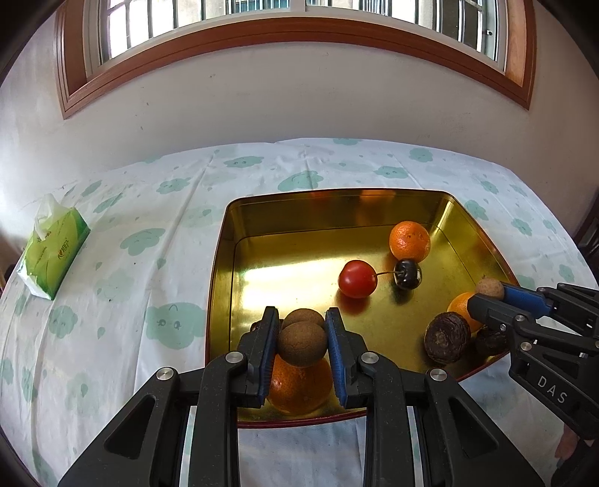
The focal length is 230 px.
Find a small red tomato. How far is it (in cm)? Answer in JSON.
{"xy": [358, 280], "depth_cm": 16.9}
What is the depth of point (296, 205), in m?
0.21
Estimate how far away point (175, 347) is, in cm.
15.2
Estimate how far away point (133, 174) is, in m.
0.36
